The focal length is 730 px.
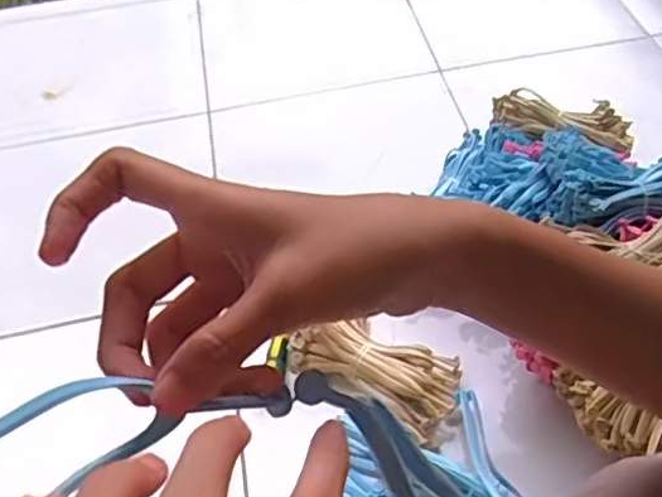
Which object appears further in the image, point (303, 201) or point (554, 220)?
point (554, 220)

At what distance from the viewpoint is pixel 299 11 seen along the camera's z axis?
1457 millimetres

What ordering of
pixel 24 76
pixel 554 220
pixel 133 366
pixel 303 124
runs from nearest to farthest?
pixel 133 366
pixel 554 220
pixel 303 124
pixel 24 76

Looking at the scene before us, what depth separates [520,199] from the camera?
2.717 ft

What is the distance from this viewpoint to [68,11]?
1.41 m

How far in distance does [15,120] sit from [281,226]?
113.5 cm

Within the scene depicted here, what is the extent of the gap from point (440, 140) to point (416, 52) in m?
0.40

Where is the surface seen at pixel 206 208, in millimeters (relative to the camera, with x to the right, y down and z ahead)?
(-39, -13, 248)

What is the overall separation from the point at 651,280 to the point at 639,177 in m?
0.56

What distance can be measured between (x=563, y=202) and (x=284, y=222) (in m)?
0.56

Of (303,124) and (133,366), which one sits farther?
(303,124)

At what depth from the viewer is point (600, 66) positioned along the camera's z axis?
1206 mm

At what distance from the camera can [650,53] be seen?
1.20 m

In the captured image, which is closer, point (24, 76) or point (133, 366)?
point (133, 366)

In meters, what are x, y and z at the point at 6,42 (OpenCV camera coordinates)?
(-0.542, -0.351, 1.363)

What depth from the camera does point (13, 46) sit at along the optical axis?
4.433 feet

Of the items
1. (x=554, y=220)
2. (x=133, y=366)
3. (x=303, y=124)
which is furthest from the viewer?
(x=303, y=124)

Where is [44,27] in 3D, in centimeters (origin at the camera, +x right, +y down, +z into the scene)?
(-48.5, -38.2, 137.4)

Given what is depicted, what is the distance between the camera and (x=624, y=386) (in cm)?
30.8

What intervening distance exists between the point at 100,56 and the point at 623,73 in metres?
0.90

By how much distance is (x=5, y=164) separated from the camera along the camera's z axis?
1.15 m

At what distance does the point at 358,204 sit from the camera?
0.828ft

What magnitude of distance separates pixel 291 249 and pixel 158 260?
0.06 metres
